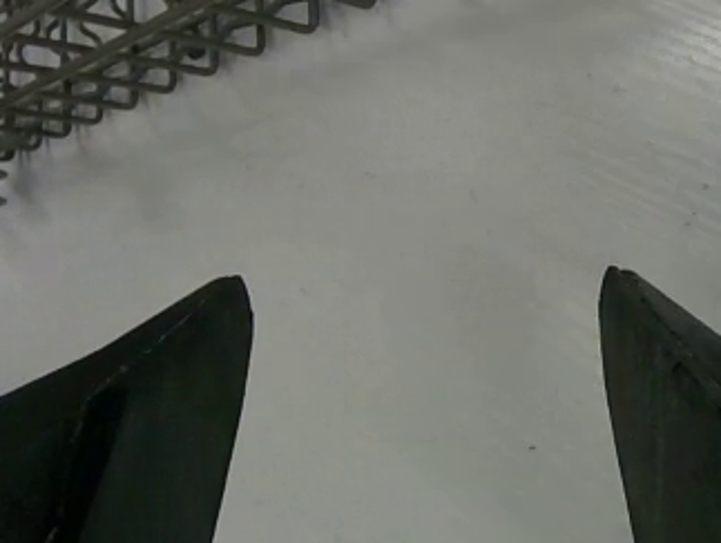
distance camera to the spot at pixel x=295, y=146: 0.321 m.
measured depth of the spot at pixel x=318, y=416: 0.316 m.
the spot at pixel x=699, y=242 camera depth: 0.216 m.
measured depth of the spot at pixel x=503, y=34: 0.256 m.
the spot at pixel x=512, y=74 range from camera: 0.254 m.
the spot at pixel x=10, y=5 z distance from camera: 0.469 m.
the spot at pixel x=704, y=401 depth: 0.088 m.
